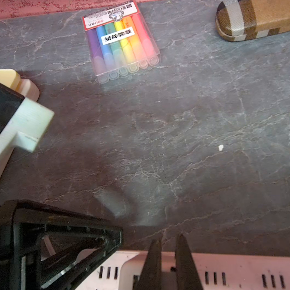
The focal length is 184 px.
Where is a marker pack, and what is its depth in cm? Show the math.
Location: (121, 38)
Edges: (90, 50), (149, 30)
Span in pixels = √((149 - 90)² + (50 - 30)²) = 62 px
True span ≈ 9.3 cm
Distance from the camera = focal length · true span / span in pixels = 184 · 9.3 / 62 = 27.6 cm
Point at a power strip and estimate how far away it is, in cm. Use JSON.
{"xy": [288, 279], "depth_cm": 13.5}
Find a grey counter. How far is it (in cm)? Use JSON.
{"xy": [187, 127], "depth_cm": 22.6}
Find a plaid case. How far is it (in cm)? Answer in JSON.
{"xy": [273, 10], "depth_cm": 24.7}
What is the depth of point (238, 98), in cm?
23.6
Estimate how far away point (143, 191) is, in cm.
19.8
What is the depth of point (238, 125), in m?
0.221
